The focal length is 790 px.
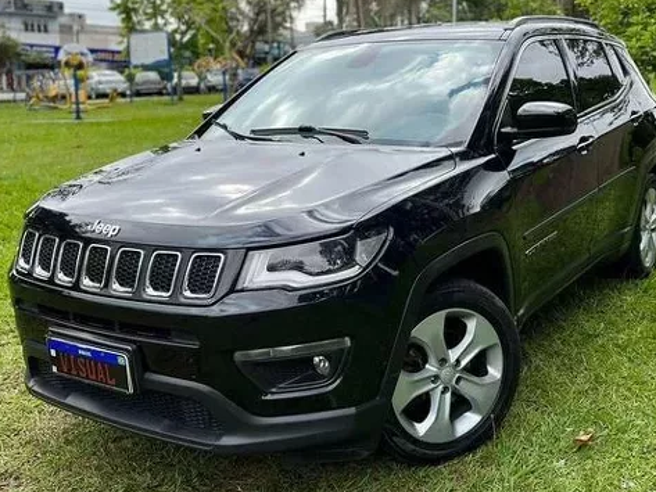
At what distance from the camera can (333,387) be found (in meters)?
2.49

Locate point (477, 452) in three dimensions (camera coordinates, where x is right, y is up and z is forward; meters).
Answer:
(0.57, -0.79, 3.01)

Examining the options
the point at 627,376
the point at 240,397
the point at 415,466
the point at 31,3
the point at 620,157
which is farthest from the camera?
the point at 31,3

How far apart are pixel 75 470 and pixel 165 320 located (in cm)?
104

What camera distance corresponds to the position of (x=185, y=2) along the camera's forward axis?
3805 cm

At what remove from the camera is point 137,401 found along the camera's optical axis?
2662 millimetres

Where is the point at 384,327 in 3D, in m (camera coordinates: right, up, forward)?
(0.18, -0.26, 2.55)

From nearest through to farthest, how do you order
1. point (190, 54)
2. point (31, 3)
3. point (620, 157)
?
point (620, 157), point (190, 54), point (31, 3)

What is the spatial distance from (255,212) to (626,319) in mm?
2637

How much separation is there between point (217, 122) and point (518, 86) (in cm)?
152

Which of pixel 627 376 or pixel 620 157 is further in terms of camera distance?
pixel 620 157

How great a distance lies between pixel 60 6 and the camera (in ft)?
250

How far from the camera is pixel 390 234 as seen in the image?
2.58 metres

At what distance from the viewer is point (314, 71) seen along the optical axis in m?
4.05

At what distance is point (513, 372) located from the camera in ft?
10.2

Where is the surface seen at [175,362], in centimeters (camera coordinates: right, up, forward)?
(-47, -36, 247)

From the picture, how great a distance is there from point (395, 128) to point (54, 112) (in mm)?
22448

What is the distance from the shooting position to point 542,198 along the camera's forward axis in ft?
11.4

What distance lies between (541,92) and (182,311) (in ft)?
7.15

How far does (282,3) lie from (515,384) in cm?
4298

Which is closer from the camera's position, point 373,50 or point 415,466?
point 415,466

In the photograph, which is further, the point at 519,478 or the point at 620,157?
the point at 620,157

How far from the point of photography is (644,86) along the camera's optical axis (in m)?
5.11
